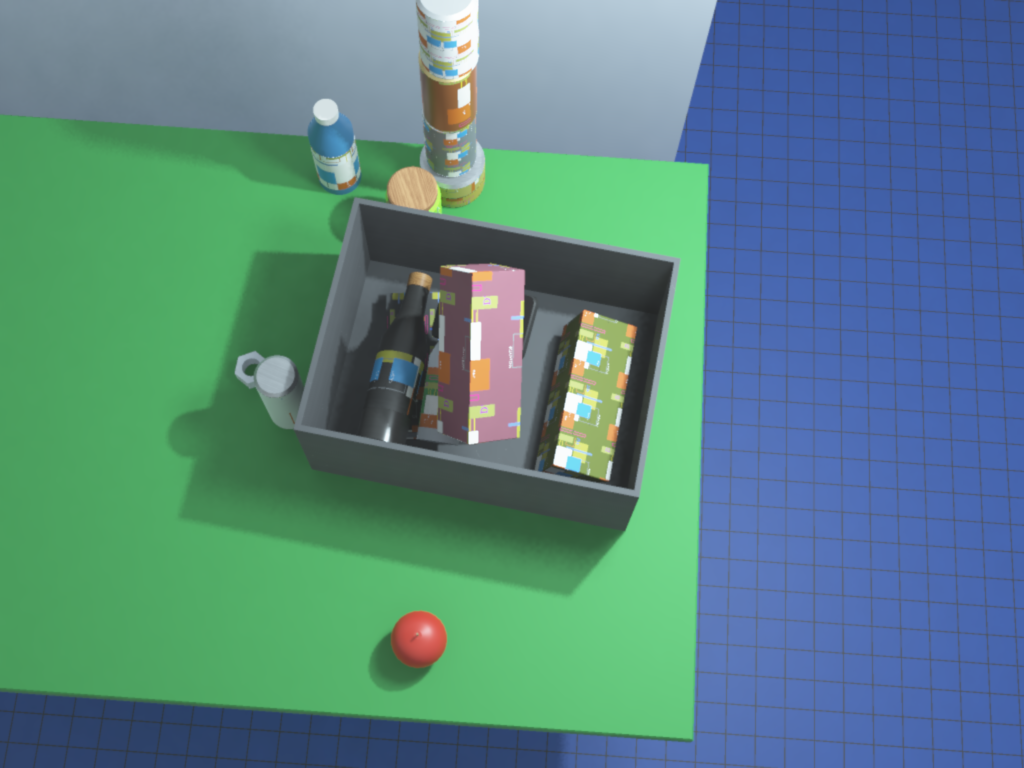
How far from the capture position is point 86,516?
170.1 centimetres

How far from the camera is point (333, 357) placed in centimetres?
168.8

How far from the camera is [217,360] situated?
5.810 ft

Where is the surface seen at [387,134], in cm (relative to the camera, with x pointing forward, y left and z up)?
(244.2, 22.1, 44.4)

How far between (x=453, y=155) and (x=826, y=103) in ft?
3.85

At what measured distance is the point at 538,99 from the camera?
7.527 feet

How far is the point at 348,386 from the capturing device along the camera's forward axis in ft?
5.77

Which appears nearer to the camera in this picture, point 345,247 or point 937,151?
point 345,247

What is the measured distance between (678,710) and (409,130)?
121.0 cm

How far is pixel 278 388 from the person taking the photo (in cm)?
161.8

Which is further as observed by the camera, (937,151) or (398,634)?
(937,151)

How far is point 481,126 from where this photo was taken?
94.18 inches

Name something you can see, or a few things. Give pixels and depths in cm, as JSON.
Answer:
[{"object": "can", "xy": [448, 36], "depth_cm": 146.6}, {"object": "nut", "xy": [244, 364], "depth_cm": 175.6}]

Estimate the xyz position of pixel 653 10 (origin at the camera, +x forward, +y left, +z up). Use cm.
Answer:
(203.4, -21.0, 55.3)

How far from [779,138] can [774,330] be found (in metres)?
0.40

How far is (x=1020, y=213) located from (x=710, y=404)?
711 millimetres

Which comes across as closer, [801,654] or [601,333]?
[601,333]

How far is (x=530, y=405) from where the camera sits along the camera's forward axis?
5.756ft
